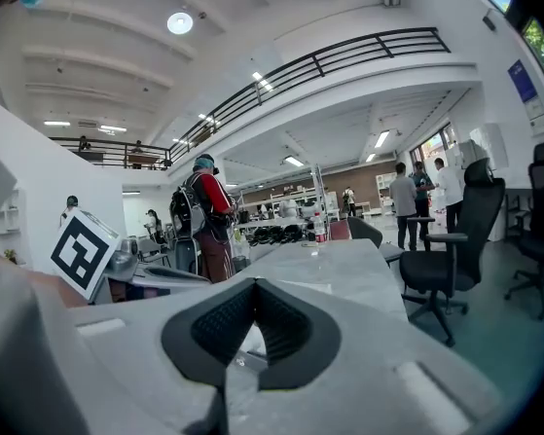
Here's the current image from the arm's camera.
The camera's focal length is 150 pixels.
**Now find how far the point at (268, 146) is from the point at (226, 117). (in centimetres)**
Roughly 126.1 centimetres.

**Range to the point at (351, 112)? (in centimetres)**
Roughly 236.8 centimetres.

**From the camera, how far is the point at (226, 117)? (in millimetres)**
Roughly 2900 millimetres.

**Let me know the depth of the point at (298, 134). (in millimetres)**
Roughly 3141 millimetres.

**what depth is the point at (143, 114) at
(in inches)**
Roughly 143.4 inches.

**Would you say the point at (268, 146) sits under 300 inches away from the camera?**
Yes.

